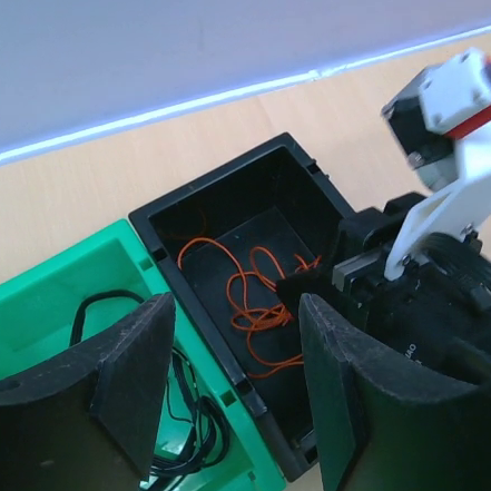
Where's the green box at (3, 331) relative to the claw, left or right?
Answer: Left.
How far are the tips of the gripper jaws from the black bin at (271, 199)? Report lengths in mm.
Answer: 200 millimeters.
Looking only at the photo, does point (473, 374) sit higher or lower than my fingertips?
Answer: Lower.
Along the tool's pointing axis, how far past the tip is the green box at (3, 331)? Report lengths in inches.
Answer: 2 inches.
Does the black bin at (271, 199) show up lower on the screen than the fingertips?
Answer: No.
